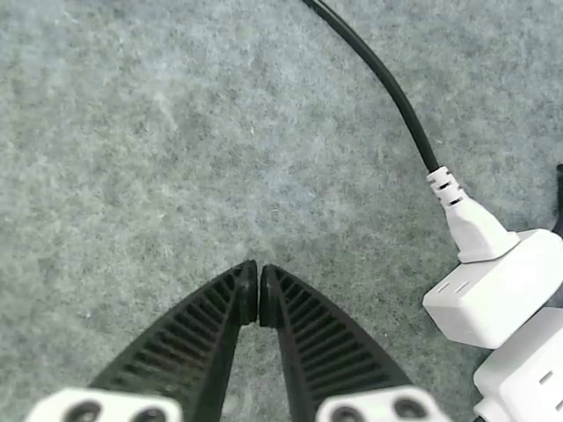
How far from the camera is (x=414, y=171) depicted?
0.555 feet

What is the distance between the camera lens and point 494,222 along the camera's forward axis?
14.8 cm

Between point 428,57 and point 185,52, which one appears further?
point 428,57

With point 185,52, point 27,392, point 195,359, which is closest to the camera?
point 195,359

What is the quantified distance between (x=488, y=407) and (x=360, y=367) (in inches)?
3.93

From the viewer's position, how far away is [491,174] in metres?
0.177

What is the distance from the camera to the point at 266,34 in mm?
163

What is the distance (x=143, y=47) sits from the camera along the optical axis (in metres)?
0.152

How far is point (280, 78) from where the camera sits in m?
0.162

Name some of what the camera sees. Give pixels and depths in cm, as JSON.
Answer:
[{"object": "white socket", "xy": [497, 300], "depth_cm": 14.0}, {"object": "white plug", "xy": [475, 230], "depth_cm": 15.0}]

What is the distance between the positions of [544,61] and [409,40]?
0.070 meters

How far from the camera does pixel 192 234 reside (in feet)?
0.486

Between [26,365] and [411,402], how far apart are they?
0.418 ft

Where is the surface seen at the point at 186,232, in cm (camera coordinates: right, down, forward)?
(-3.9, 0.8, 14.8)

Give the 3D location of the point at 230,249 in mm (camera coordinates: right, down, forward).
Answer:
(-23, 14, 151)

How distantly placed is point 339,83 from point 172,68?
0.067 m

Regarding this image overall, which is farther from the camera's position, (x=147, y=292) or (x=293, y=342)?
(x=147, y=292)

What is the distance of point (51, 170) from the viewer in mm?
141
